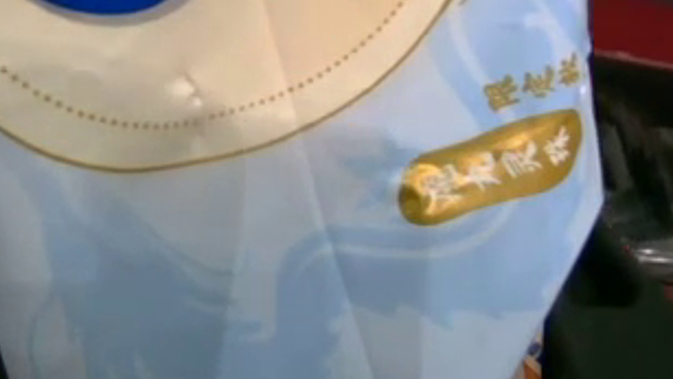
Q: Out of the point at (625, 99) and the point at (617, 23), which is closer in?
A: the point at (617, 23)
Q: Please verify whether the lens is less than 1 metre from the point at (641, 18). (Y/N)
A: Y
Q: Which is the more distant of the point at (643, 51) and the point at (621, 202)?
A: the point at (621, 202)
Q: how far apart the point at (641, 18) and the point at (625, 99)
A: about 0.542 metres
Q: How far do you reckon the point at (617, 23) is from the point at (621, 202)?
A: about 0.466 metres
